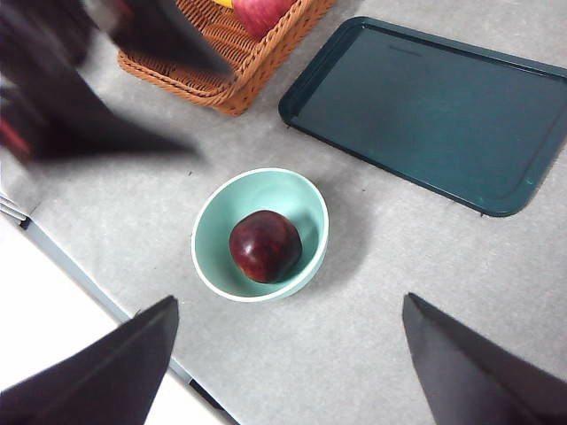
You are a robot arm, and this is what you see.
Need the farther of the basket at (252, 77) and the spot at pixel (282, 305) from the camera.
The basket at (252, 77).
